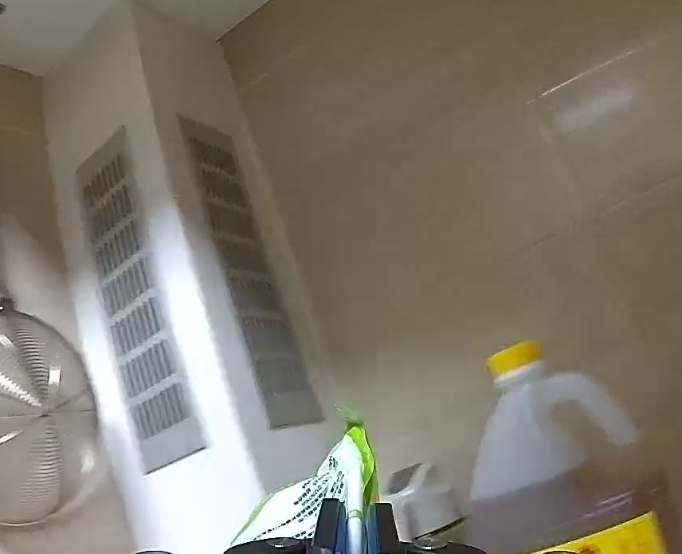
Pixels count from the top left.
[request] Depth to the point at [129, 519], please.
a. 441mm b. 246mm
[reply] a
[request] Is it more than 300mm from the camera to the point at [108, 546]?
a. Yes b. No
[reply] a
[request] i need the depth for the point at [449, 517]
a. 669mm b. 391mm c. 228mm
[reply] b
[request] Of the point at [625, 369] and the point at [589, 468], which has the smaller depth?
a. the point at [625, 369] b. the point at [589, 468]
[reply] b
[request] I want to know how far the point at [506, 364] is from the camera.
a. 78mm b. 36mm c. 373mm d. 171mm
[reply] c
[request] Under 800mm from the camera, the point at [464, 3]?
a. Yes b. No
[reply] a
